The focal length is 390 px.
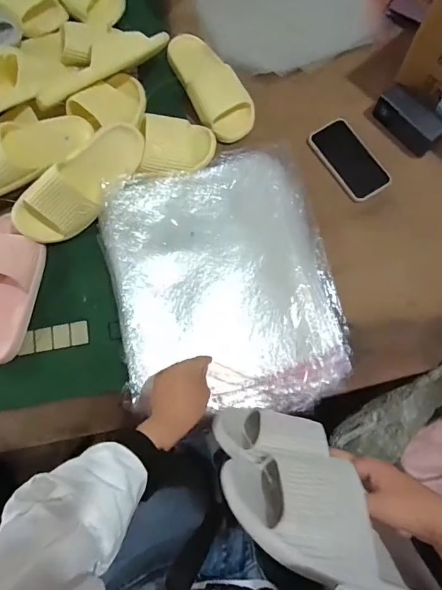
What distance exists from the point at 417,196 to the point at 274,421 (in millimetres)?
490

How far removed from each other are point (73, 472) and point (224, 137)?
591 mm

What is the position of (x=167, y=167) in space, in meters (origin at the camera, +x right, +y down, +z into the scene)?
(-0.094, -0.223, 0.676)

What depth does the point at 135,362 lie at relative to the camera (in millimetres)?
579

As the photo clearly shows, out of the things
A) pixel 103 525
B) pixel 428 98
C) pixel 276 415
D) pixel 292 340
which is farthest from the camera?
pixel 428 98

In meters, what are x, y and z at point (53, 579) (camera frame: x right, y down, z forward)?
(-0.124, 0.211, 0.287)

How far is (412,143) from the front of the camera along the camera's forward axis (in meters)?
0.683

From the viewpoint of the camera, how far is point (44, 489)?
34.3 centimetres

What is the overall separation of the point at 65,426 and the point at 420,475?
625 millimetres

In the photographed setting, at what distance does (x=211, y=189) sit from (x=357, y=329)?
1.157 ft

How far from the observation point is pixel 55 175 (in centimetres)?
60.6

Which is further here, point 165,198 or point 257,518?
point 165,198

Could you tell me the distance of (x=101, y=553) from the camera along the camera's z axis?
33.7 centimetres

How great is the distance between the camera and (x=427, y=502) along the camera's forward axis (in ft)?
1.250

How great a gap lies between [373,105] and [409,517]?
662 mm

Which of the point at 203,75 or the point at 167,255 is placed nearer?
the point at 167,255

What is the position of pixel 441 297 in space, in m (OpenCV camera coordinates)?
(0.373, 0.005, 0.655)

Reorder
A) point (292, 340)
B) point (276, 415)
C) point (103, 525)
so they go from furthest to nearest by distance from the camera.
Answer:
point (292, 340), point (276, 415), point (103, 525)

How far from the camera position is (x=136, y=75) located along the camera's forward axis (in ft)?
2.435

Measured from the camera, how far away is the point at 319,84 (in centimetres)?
73.4

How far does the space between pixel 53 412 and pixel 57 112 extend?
0.503 meters

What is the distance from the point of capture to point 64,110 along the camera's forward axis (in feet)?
2.185
